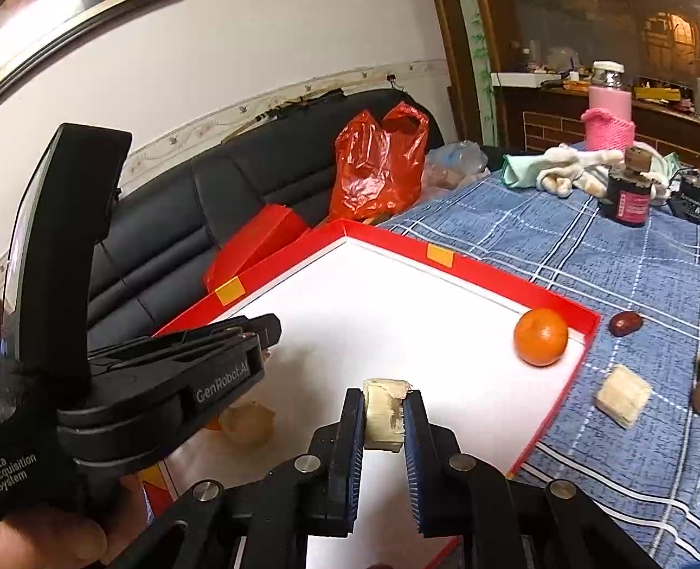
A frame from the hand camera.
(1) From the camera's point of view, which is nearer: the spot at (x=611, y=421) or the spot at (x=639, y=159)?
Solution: The spot at (x=611, y=421)
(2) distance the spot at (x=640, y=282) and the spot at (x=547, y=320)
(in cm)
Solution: 14.0cm
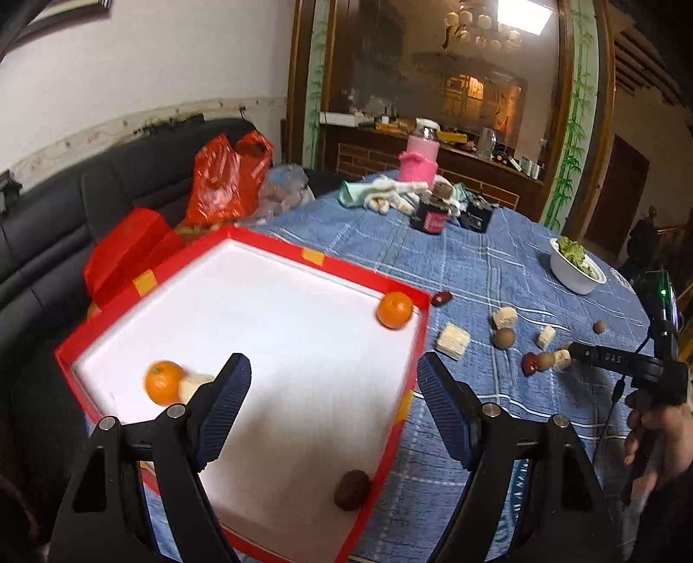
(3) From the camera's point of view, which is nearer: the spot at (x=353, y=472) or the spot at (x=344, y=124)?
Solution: The spot at (x=353, y=472)
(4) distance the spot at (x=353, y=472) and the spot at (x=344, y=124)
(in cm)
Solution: 142.3cm
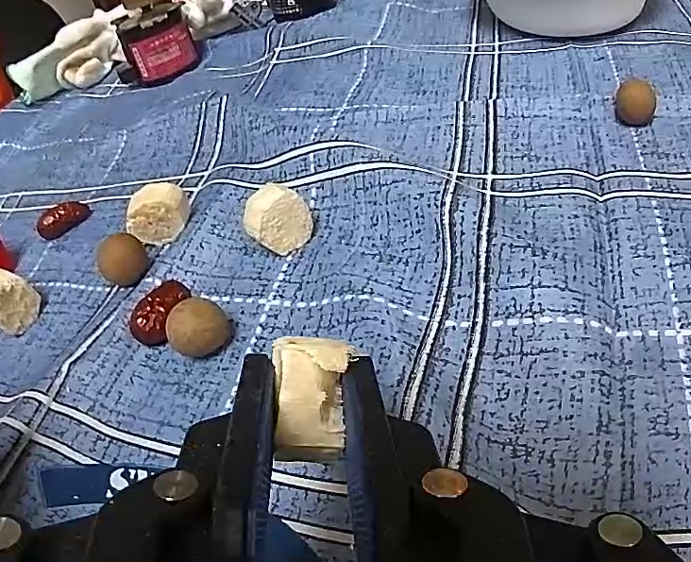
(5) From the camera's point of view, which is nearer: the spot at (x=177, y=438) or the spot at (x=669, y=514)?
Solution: The spot at (x=669, y=514)
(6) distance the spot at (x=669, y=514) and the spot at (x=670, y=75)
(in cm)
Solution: 24.4cm
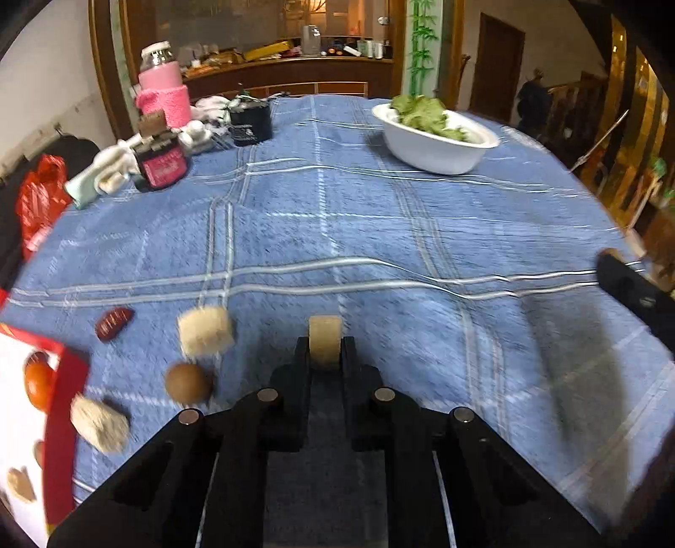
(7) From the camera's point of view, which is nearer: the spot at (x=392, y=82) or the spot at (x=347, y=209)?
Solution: The spot at (x=347, y=209)
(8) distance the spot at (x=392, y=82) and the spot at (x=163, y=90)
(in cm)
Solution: 91.3cm
